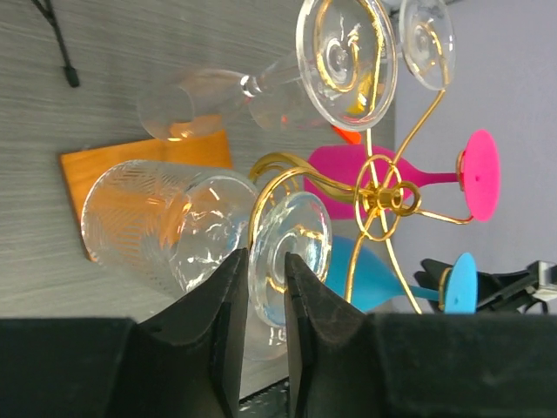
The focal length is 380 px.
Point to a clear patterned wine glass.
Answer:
(155, 226)

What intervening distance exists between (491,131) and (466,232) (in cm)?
21.3

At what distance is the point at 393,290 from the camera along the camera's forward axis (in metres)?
0.347

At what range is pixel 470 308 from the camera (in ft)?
1.031

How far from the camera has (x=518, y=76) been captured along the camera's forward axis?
720mm

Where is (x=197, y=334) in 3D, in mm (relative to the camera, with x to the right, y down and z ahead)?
(-15, 23, 68)

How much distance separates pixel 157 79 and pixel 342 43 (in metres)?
0.355

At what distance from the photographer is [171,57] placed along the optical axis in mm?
480

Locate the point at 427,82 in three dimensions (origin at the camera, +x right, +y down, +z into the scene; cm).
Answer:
(10.3, -8.8, 26.1)

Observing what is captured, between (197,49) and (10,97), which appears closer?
(10,97)

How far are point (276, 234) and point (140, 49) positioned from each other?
0.395 m

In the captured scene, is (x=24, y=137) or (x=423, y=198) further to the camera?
(x=423, y=198)

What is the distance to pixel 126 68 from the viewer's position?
1.452 ft

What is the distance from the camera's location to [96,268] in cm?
42.7

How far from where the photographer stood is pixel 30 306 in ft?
1.256

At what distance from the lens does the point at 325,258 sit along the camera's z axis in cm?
18.3

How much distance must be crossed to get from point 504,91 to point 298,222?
2.470 feet

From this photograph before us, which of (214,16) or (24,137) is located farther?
(214,16)
